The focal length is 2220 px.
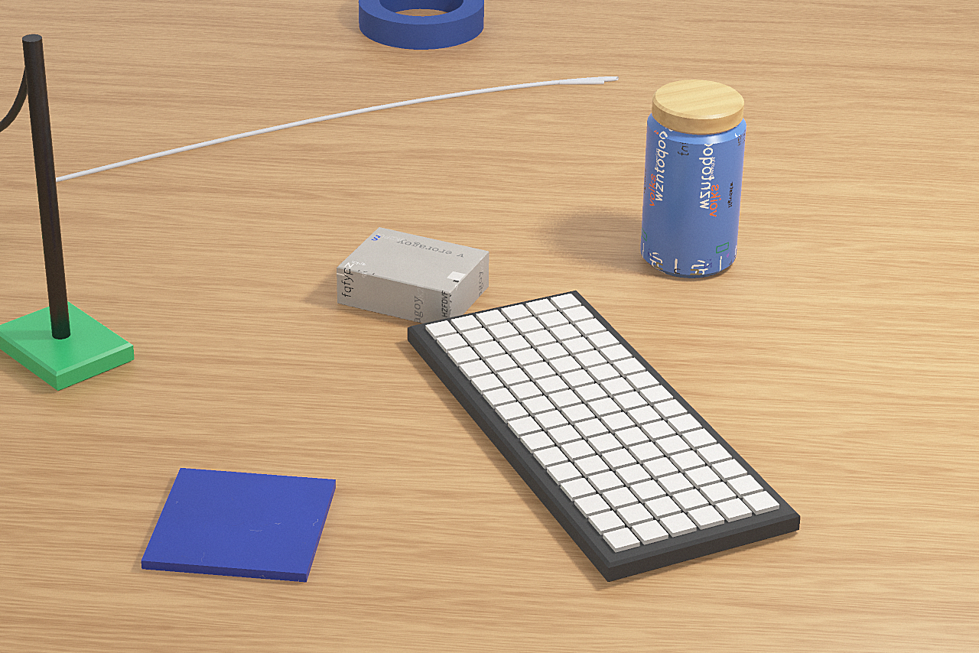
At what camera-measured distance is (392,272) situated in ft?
5.106

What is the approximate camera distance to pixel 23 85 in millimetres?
1422

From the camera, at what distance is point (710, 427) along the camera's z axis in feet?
4.653

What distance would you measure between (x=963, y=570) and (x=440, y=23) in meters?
0.834

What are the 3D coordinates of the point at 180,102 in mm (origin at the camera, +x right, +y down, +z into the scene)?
(-259, -188, 1869)

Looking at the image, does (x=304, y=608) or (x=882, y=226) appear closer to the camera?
(x=304, y=608)

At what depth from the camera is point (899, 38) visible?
200.6 centimetres

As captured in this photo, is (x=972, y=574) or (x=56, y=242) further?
(x=56, y=242)

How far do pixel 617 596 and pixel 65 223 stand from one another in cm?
60.2

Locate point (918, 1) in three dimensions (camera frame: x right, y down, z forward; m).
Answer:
(0.402, -0.304, 2.083)

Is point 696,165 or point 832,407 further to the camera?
point 696,165

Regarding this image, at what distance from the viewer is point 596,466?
137.3 centimetres

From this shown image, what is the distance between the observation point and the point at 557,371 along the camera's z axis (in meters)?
1.471

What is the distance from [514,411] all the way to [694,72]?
1.976 feet

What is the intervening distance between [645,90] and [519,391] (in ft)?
1.730

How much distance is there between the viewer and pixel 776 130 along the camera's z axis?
1836 mm

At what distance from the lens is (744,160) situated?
1786 mm
